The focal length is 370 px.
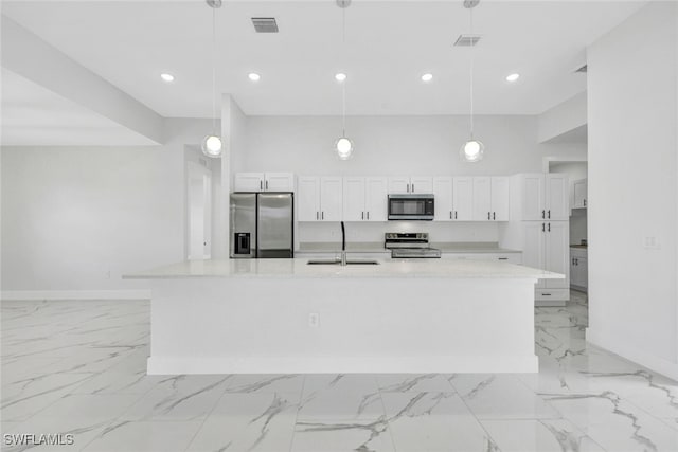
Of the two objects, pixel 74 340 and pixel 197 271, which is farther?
pixel 74 340

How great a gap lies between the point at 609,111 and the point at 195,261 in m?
4.08

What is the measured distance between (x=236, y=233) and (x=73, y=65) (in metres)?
2.56

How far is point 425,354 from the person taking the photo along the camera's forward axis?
9.77 feet

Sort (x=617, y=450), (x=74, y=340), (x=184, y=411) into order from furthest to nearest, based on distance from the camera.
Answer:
(x=74, y=340) → (x=184, y=411) → (x=617, y=450)

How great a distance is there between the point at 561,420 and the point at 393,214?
3703 mm

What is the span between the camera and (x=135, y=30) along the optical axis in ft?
11.1

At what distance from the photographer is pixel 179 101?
5.25 metres

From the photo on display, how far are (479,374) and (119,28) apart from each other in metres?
4.30

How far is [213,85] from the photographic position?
469 cm

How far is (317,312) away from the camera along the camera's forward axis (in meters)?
2.98

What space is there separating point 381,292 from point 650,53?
291 centimetres

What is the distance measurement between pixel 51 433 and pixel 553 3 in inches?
182

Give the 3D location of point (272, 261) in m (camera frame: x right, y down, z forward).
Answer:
(-0.63, 0.34, 3.54)

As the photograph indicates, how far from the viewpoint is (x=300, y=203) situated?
5.62m

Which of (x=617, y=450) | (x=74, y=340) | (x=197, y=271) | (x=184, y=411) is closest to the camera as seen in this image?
(x=617, y=450)

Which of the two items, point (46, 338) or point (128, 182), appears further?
point (128, 182)

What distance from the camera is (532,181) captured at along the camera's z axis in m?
5.41

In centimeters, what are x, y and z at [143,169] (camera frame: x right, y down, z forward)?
(-319, -92, 605)

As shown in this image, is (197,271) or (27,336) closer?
(197,271)

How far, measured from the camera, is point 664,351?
2.89 m

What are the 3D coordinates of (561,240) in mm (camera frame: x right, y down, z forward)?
(3269, 217, 5441)

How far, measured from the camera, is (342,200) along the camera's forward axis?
223 inches
